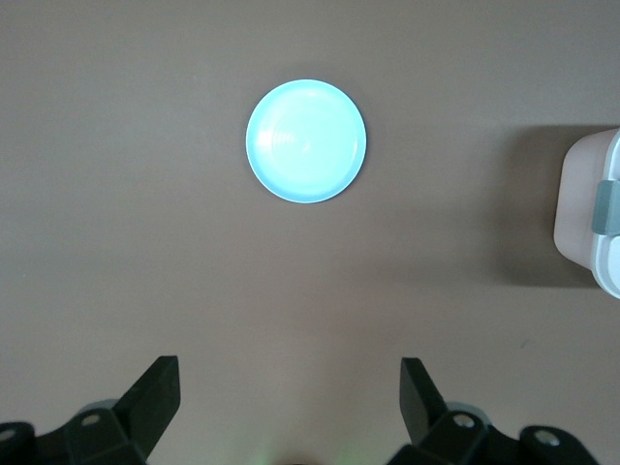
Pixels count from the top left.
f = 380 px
From where the picture was taken, the spot at 528,199 is about 59.6 cm away.
The range from the camera to the spot at 542,435 is 9.6 cm.
Of the spot at 291,285 and the spot at 445,421, the camera is closer to the spot at 445,421.
The photo places the spot at 409,249 at a depth of 62.0 cm.
In camera coordinates, the spot at 97,213 has a depth of 63.2 cm.
From the viewpoint of this photo, the spot at 48,419 is 71.1 cm away.
